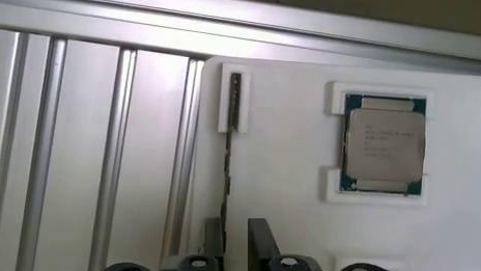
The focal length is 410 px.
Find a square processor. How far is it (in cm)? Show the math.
Location: (385, 128)
Opposite edges: (381, 191), (386, 97)
Size in pixels = √((386 − 381)² + (191 − 97)²) = 94 px
Actual size ≈ 5.0 cm
Depth = focal length × actual size / size in pixels = 410 × 5.0 / 94 = 21.8 cm
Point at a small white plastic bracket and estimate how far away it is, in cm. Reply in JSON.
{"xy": [230, 69], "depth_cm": 20.5}
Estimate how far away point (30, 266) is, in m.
0.227
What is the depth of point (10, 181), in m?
0.227
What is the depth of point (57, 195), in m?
0.229
